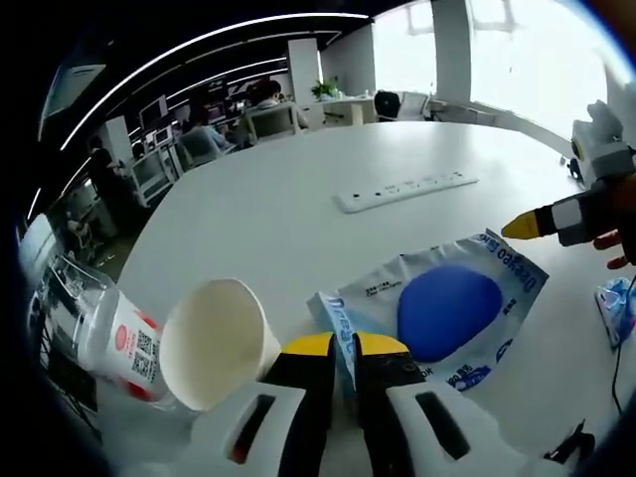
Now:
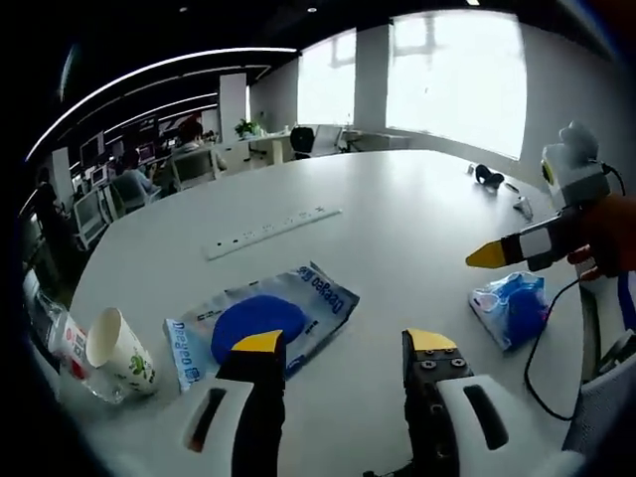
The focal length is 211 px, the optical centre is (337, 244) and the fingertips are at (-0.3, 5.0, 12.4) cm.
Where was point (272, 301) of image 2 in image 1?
[464, 273]
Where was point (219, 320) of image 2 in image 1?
[403, 294]
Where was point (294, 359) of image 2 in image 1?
[504, 343]
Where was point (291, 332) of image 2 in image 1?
[492, 311]
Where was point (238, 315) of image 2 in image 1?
[427, 288]
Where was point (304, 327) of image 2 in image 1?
[501, 306]
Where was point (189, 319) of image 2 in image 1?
[352, 294]
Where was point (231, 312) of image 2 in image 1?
[417, 284]
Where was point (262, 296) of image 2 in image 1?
[451, 266]
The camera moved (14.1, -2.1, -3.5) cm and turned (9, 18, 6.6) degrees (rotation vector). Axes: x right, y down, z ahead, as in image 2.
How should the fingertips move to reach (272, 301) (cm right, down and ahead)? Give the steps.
Match in image 1: (464, 273)
Lens distortion: too large to triangulate
Estimated depth: about 22.9 cm
Right of the camera: about -7.5 cm
Down from the camera: about 6.6 cm
From the fingertips = (right, down, depth) - fingertips = (-7.5, 6.6, 22.9) - (-0.3, 5.0, 12.4) = (-7.2, 1.6, 10.5) cm
Between the fingers? no
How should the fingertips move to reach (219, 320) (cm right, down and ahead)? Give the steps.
Match in image 1: (403, 294)
Lens distortion: too large to triangulate
Estimated depth: about 19.9 cm
Right of the camera: about -13.4 cm
Down from the camera: about 8.5 cm
From the fingertips = (right, down, depth) - fingertips = (-13.4, 8.5, 19.9) - (-0.3, 5.0, 12.4) = (-13.1, 3.5, 7.5) cm
Between the fingers? no
